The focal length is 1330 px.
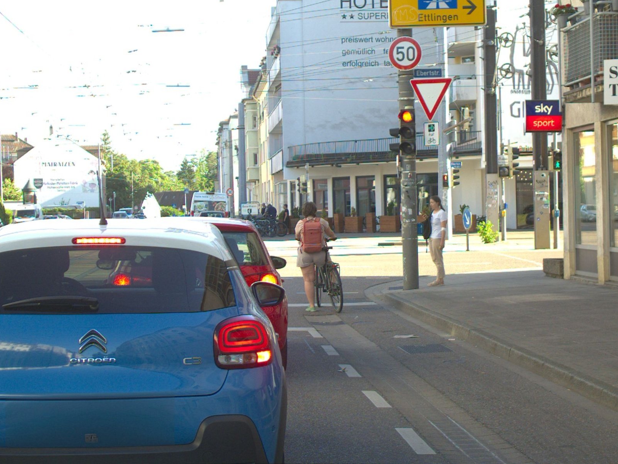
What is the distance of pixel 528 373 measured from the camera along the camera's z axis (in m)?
12.3

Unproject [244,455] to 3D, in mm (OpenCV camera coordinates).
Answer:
(-270, 930, 5564)

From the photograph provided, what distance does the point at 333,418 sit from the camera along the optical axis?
32.7 feet

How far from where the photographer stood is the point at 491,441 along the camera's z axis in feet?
29.5

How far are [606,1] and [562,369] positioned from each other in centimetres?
910

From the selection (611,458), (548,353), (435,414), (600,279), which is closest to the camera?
(611,458)

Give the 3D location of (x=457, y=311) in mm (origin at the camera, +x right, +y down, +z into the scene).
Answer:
(1995, 1063, 17835)

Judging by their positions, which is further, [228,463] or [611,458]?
[611,458]

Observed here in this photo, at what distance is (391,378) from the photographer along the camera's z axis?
40.8ft

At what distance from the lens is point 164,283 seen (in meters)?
5.80

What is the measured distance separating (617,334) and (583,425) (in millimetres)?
4870

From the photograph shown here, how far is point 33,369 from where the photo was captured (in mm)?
5560

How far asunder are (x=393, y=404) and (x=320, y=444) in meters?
1.93

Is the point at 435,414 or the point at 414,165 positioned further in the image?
the point at 414,165

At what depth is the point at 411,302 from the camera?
2033 centimetres

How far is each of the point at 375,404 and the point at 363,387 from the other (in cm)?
104

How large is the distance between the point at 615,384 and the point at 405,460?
9.80ft

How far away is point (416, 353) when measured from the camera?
14.5 m

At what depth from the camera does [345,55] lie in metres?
73.9

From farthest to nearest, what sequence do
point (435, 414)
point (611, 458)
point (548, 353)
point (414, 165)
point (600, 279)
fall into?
point (414, 165) > point (600, 279) > point (548, 353) > point (435, 414) > point (611, 458)

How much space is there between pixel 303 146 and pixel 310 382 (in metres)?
62.4

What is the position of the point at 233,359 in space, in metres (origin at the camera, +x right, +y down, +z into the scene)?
(-0.33, 0.54, 5.71)

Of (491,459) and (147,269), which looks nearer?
(147,269)
